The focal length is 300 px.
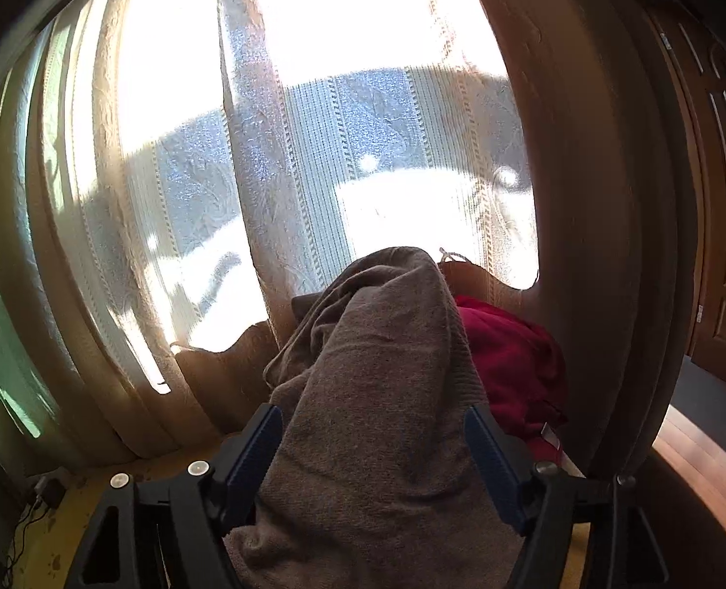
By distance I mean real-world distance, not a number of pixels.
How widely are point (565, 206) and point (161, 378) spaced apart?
0.670 metres

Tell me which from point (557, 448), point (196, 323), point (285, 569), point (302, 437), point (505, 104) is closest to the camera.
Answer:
point (285, 569)

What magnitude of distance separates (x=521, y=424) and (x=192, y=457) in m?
0.482

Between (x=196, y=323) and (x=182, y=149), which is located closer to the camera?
(x=182, y=149)

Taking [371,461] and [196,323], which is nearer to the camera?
[371,461]

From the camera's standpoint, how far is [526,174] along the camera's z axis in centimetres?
32.5

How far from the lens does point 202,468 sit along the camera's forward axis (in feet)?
0.207

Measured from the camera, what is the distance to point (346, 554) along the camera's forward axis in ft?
0.338

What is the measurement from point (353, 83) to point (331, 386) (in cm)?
36.2

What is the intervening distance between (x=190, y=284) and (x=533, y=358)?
43.4 cm

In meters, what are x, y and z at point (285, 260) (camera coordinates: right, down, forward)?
(-0.091, -0.041, 0.342)

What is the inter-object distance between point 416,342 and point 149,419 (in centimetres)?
45.3

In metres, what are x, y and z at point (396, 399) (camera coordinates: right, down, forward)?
(0.019, 0.061, 0.167)

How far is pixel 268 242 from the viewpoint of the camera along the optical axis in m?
0.327

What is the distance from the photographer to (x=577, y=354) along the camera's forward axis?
0.496 m

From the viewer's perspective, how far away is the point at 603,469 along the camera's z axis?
0.575 meters

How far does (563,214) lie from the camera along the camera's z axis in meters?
0.398

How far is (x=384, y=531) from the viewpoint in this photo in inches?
4.17

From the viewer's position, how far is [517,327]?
1.106 feet

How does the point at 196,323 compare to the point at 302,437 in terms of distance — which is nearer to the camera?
the point at 302,437

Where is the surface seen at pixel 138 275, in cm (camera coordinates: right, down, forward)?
(-28.6, -3.3, 30.4)

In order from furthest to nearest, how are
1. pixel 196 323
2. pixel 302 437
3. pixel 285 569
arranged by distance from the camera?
pixel 196 323, pixel 302 437, pixel 285 569

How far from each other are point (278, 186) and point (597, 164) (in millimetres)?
495
